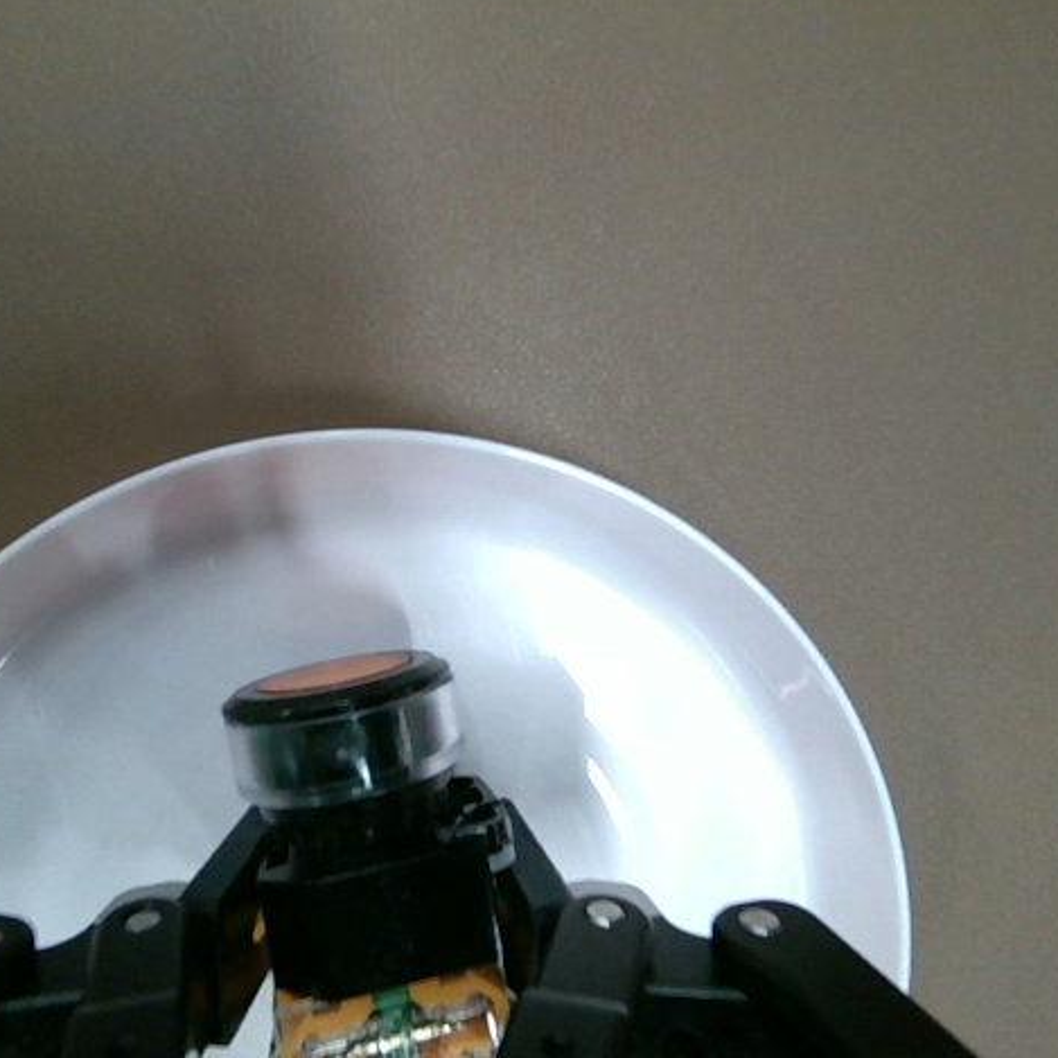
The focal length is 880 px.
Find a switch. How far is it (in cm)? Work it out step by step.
Position in the image: (341, 736)
Opposite edges: (232, 753), (457, 708)
Size in the image = √((457 − 232)² + (753 − 708)²) = 229 px
Real size ≈ 3.4 cm
Depth = focal length × real size ÷ size in the image = 880 × 3.4 ÷ 229 = 13.1 cm
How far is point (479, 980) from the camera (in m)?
0.12
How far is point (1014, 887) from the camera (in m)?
0.17
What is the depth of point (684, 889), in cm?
15.4
